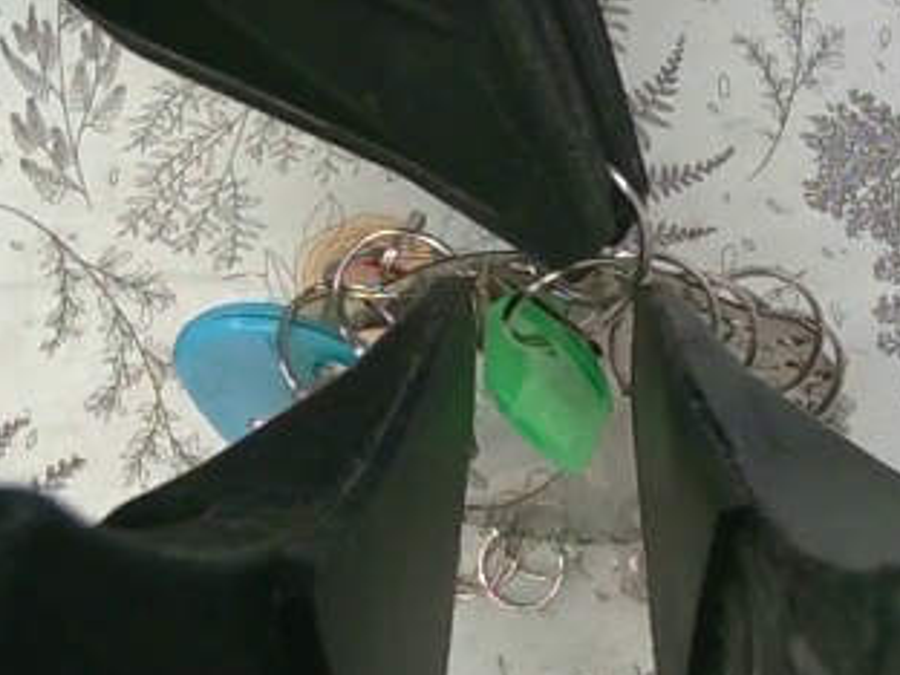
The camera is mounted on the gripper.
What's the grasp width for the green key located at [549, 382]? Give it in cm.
I'd say 1.6 centimeters.
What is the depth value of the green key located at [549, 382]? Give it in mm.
About 165 millimeters.
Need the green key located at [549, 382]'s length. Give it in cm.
Around 2.5 centimeters long.
